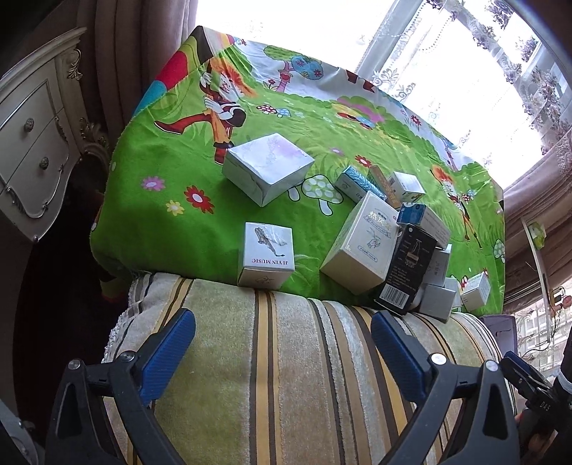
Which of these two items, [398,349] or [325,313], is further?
[325,313]

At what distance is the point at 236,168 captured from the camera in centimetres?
21.6

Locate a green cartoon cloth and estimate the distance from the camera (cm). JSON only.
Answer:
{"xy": [171, 171], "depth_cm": 19.5}

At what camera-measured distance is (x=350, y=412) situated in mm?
96

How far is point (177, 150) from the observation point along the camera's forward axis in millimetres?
208

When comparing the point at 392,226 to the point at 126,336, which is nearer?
the point at 126,336

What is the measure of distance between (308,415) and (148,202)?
0.672ft

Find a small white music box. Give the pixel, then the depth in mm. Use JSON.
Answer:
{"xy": [266, 256], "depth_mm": 167}

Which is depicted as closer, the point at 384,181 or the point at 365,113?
the point at 384,181

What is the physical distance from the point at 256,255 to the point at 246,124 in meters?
0.25

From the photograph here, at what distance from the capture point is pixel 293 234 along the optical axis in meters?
0.24

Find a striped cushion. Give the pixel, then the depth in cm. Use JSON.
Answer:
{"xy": [286, 375], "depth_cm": 11.3}

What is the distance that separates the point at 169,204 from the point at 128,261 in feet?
0.23

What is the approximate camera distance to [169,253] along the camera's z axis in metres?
0.18

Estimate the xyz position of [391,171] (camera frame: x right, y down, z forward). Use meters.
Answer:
(0.211, -0.146, 0.370)

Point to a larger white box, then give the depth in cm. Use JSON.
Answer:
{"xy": [268, 167], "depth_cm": 21.7}

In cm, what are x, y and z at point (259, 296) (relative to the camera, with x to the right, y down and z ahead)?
(-1.7, 3.8, 16.9)

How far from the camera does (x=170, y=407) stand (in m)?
0.08

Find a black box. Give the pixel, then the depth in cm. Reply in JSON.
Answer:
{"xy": [405, 271], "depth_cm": 18.6}

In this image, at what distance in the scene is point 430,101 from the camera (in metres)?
0.51

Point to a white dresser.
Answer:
(32,142)

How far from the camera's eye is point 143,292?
16.5 cm

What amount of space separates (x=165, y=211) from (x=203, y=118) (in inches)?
6.78
